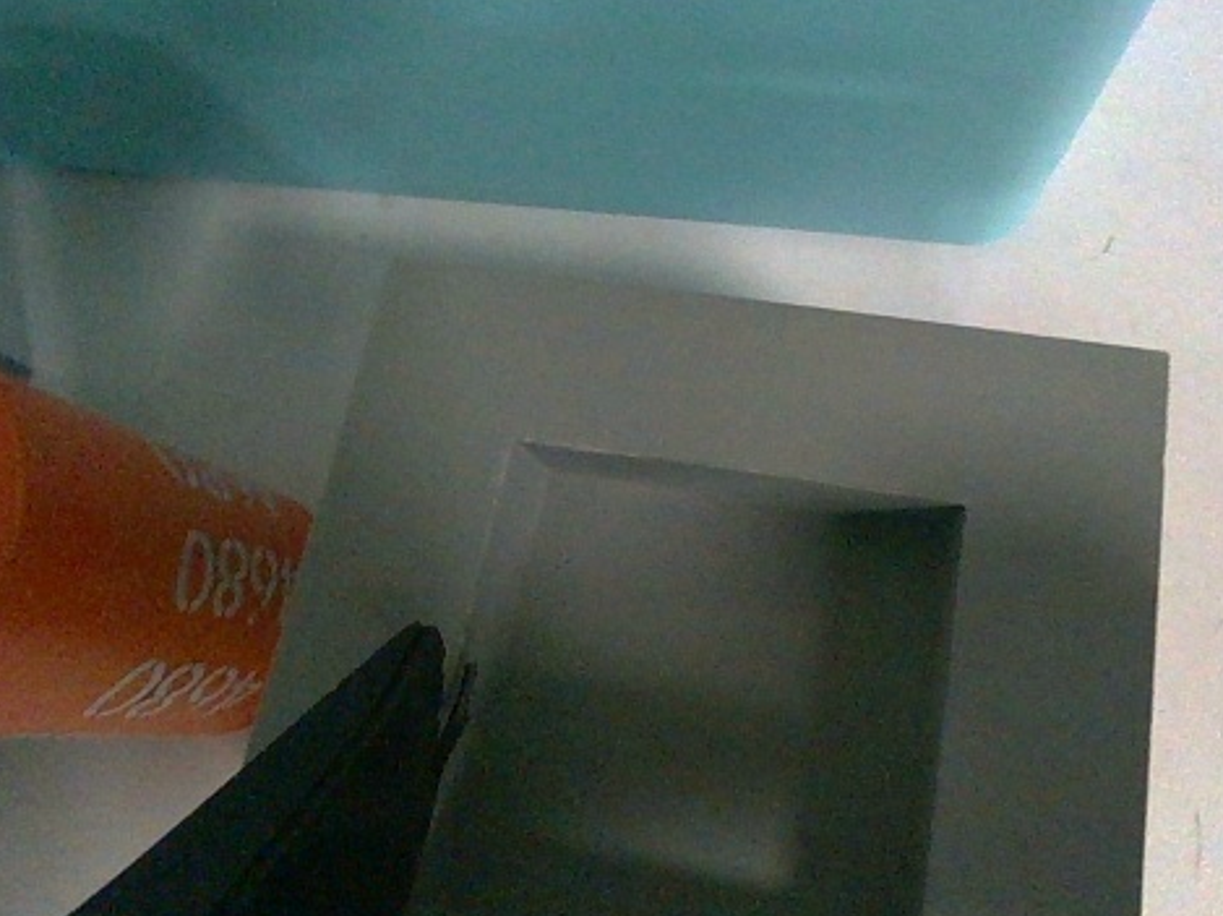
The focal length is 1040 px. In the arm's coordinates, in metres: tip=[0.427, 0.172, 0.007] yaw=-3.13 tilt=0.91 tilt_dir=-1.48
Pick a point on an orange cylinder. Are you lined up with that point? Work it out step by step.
Orange cylinder: at (58, 549)
Spot straight below the gripper: (819, 658)
Gap right in the picture ≈ -0.092 m
Gap up in the picture ≈ 0.012 m
Picture right, in the arm's axes = (cos(yaw), sin(yaw)) = (cos(-3.13), sin(-3.13)) = (-1.000, -0.012)
Picture up, in the arm's axes = (-sin(yaw), cos(yaw)) = (0.012, -1.000)
Move = gap right × picture right + gap up × picture up = -0.092 × (-1.000, -0.012) + 0.012 × (0.012, -1.000) = (0.092, -0.011) m
Target = tip + move = (0.427, 0.172) + (0.092, -0.011) = (0.519, 0.161) m
Length of the move = √(0.092² + (-0.011)²) = 0.093 m
Lined up (within 0.02 m)? 0.093 ≥ 0.02, so no
